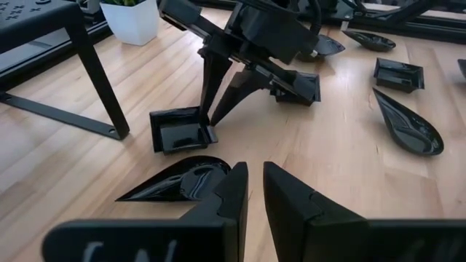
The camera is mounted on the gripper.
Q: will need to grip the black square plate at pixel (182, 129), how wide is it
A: Approximately 6.1 cm
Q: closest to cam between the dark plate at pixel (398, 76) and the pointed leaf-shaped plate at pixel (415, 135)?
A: The pointed leaf-shaped plate
